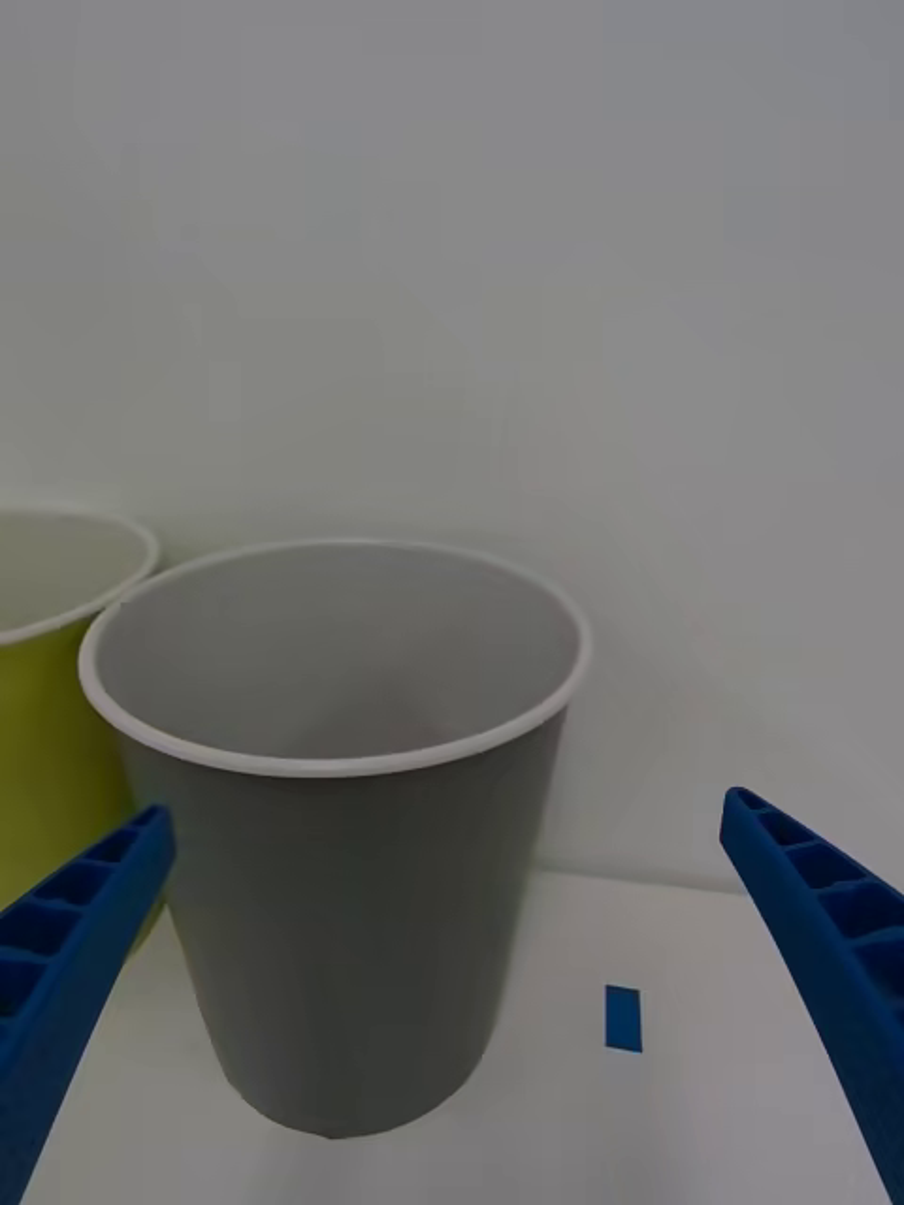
(1) Find the depth of the gray bin.
A: 44.4 cm
B: 84.5 cm
C: 23.3 cm
Solution: C
(2) Let's figure out how wide the gray bin is.
A: 16.5 cm
B: 7.4 cm
C: 11.1 cm
Solution: A
(3) Can u tell how long the gray bin is
A: 14.6 cm
B: 53.0 cm
C: 27.9 cm
Solution: C
